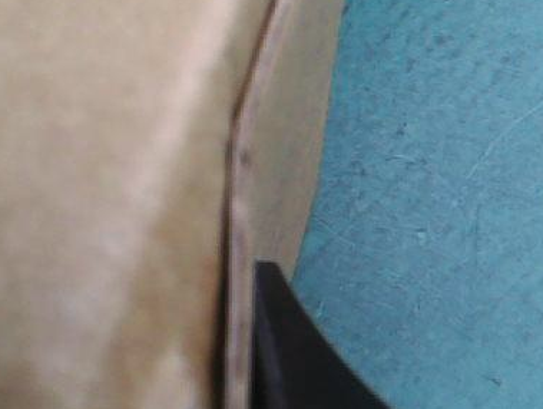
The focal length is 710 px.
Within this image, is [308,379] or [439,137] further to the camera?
[439,137]

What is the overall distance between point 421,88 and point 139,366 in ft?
0.651

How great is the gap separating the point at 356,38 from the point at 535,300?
110mm

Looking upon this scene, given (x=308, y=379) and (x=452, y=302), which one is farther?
(x=452, y=302)

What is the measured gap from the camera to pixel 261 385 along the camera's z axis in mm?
86

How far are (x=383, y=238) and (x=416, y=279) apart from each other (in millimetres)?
17

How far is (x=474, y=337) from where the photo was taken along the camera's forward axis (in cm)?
24.0

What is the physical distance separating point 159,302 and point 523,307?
18.0 cm

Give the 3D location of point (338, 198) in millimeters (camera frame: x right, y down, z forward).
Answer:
(24, -2, 253)

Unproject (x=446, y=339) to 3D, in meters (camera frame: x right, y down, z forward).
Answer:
(0.056, 0.043, 0.240)

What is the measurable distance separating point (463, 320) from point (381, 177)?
0.054 metres

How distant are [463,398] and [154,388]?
17.5 cm

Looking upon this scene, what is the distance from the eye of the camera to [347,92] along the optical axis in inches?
10.37

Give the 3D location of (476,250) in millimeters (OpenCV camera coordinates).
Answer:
(68, 15, 247)

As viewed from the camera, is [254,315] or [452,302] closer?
[254,315]

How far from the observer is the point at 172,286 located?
93 mm

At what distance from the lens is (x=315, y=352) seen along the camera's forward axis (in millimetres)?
93

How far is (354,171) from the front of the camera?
0.255 metres

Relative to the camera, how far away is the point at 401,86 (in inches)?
10.37

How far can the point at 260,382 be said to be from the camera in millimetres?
87

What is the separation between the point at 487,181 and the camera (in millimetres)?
253
